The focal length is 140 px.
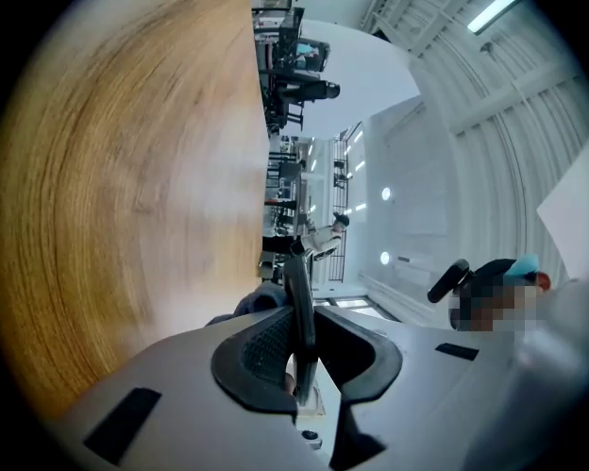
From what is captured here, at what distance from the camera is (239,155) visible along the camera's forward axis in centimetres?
35.6

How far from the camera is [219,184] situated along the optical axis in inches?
10.55

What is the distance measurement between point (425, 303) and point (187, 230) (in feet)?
18.879

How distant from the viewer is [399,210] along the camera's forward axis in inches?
188.07

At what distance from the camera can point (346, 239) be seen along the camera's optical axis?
6.256m

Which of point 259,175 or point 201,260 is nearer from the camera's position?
point 201,260

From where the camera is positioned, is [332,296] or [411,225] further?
[332,296]

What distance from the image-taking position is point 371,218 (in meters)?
6.183

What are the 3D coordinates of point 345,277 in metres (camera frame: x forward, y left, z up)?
(6.366, -2.425, -2.018)

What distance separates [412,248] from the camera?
412.6 cm

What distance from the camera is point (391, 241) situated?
5157mm

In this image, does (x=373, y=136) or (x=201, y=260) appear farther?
(x=373, y=136)

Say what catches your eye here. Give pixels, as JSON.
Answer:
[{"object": "calculator", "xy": [299, 308]}]

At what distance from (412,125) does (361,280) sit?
273.39 inches

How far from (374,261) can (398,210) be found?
2.558m

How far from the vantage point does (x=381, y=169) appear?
5468mm

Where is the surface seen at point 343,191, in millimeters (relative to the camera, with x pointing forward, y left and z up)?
(6454, -2312, 2132)

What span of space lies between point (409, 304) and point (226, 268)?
5.486m
